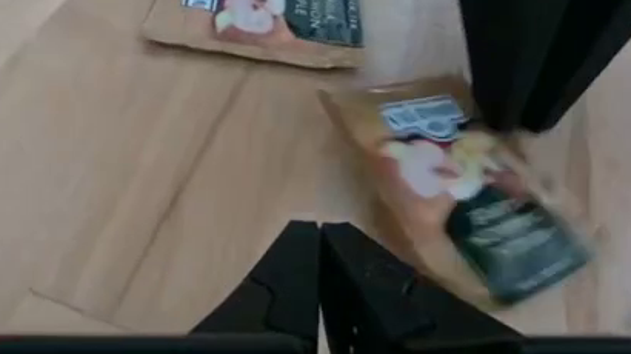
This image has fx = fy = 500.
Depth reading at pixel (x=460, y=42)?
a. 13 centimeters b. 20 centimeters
b
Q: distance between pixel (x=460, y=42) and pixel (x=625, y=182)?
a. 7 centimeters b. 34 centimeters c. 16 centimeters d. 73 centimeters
a
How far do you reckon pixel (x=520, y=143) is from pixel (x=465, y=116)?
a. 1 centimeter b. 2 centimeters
b
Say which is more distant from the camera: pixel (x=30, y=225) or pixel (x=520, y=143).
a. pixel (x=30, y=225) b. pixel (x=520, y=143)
b
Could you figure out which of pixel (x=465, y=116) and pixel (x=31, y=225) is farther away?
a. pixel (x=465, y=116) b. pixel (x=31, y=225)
a
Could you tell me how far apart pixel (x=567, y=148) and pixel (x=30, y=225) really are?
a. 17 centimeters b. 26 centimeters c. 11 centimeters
a
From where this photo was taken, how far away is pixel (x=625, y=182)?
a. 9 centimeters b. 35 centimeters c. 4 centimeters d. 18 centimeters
d
